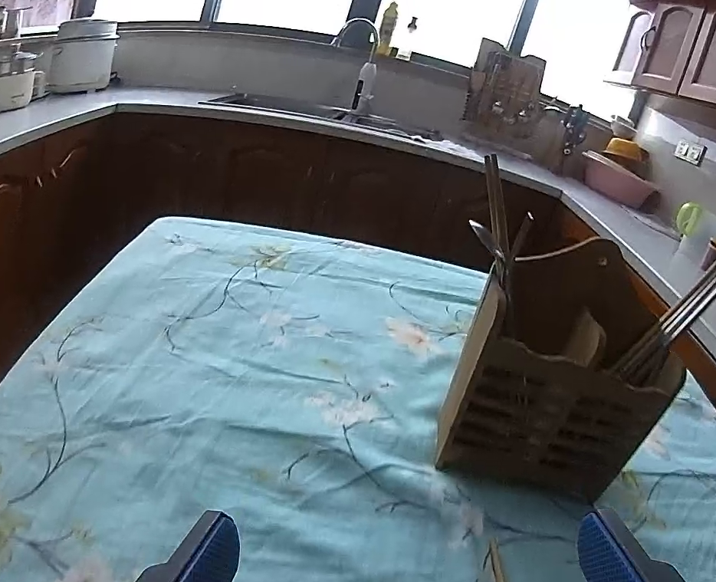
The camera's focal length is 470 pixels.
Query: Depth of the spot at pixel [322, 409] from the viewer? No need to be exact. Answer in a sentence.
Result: In camera coordinates, the spot at pixel [322, 409] has a depth of 0.36 meters.
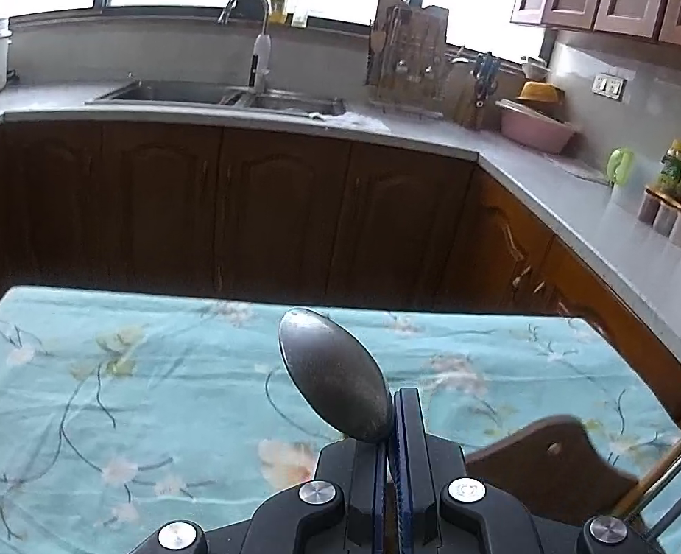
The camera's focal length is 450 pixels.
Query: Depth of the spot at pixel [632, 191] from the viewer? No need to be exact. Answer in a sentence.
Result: In camera coordinates, the spot at pixel [632, 191] has a depth of 1.02 meters.
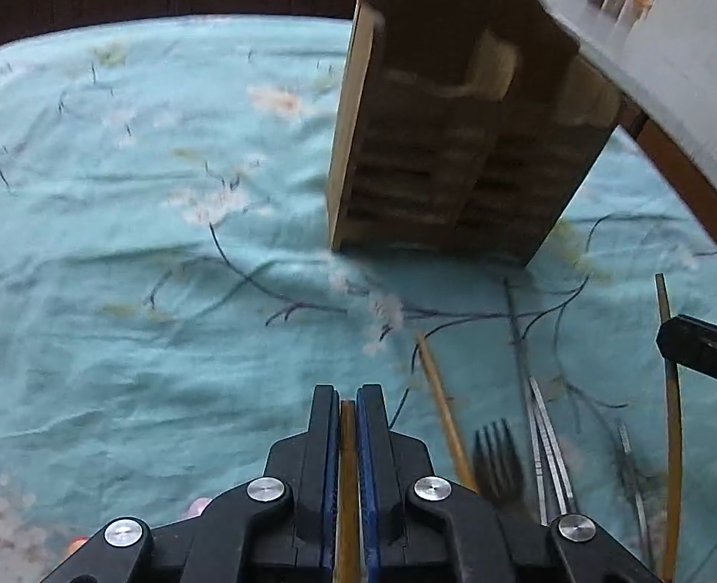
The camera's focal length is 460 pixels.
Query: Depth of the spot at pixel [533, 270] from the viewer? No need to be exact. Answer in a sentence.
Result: In camera coordinates, the spot at pixel [533, 270] has a depth of 0.31 meters.
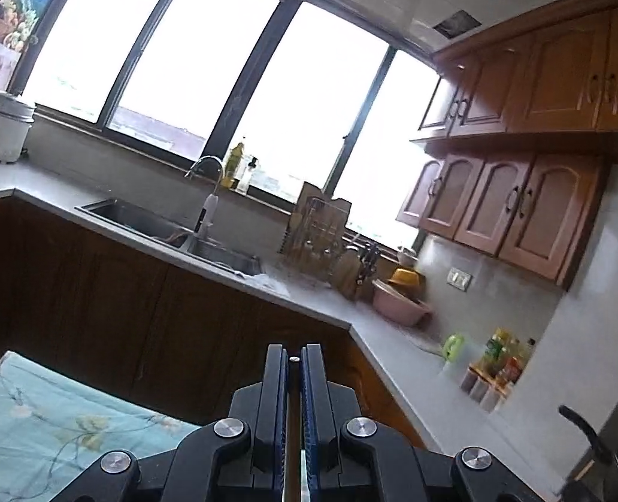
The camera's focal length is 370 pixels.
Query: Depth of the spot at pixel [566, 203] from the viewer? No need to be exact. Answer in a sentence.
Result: In camera coordinates, the spot at pixel [566, 203] has a depth of 0.94 meters.
